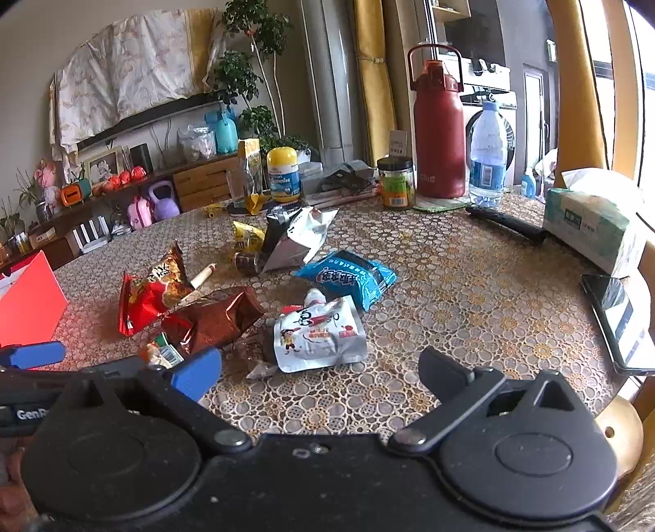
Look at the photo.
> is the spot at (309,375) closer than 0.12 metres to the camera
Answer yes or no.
No
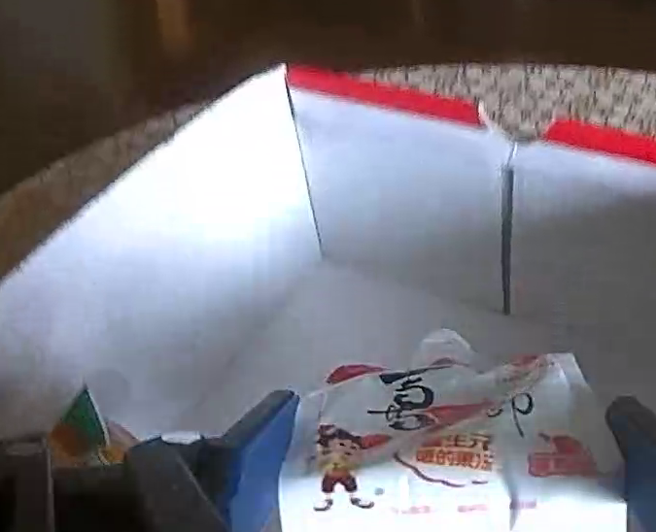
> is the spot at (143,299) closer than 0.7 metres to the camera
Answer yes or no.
Yes
